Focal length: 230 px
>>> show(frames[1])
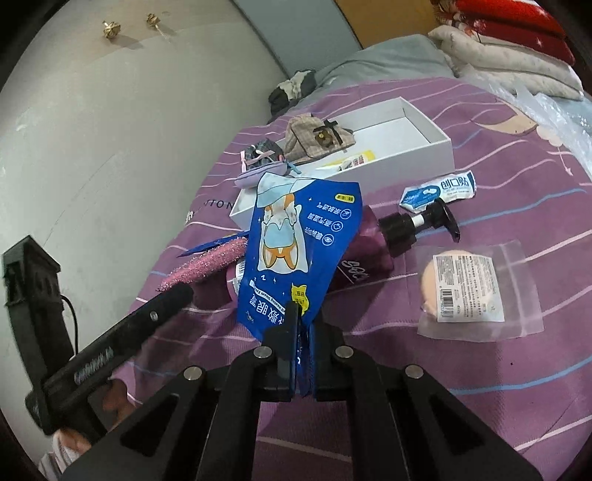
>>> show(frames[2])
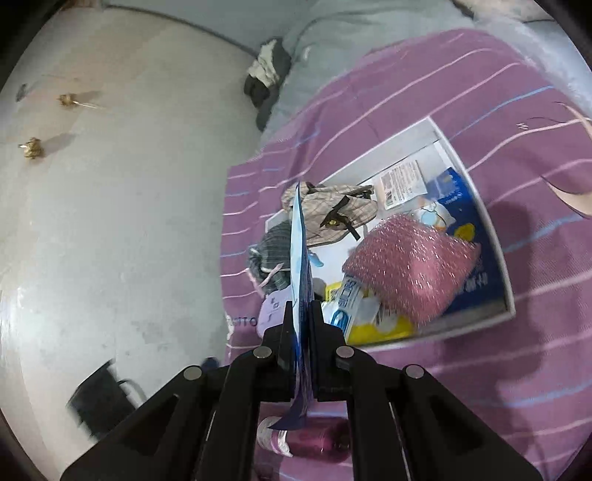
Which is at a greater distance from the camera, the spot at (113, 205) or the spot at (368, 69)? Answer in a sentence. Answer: From the camera's viewpoint, the farther of the spot at (113, 205) and the spot at (368, 69) is the spot at (113, 205).
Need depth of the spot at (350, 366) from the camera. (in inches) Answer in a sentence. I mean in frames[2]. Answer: The spot at (350, 366) appears at a camera distance of 2.7 in.
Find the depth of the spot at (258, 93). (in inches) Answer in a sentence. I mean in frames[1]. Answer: The depth of the spot at (258, 93) is 31.1 in.
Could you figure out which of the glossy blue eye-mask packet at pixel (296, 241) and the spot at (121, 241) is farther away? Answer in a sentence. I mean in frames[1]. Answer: Between the glossy blue eye-mask packet at pixel (296, 241) and the spot at (121, 241), the greater distance from the camera belongs to the spot at (121, 241).
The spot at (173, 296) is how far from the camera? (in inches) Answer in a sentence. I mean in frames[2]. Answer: The range from the camera to the spot at (173, 296) is 18.1 in.
